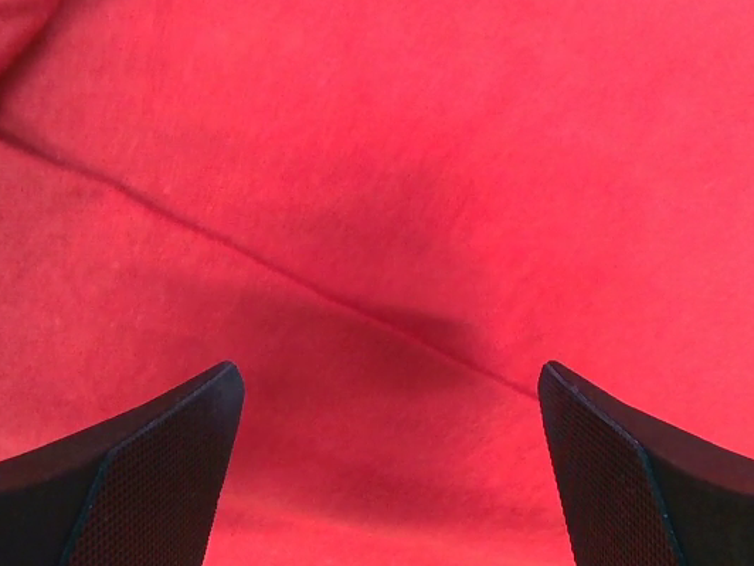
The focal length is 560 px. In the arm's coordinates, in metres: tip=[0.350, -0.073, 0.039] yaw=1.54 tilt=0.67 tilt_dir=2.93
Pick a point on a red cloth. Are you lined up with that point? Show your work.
Red cloth: pixel (389, 185)
Going straight down, the gripper lands at: (380, 353)
Error right in the picture ≈ 0.003 m
Error up in the picture ≈ 0.050 m
Picture right, in the arm's axes = (cos(yaw), sin(yaw)) = (cos(1.54), sin(1.54)) = (0.031, 1.000)
Picture up, in the arm's axes = (-sin(yaw), cos(yaw)) = (-1.000, 0.031)
Move = error right × picture right + error up × picture up = 0.003 × (0.031, 1.000) + 0.050 × (-1.000, 0.031) = (-0.050, 0.005) m
Goal = tip + move = (0.350, -0.073) + (-0.050, 0.005) = (0.300, -0.068) m
Distance to move = √((-0.050)² + 0.005²) = 0.050 m
Lined up (within 0.02 m)? 0.050 ≥ 0.02, so no
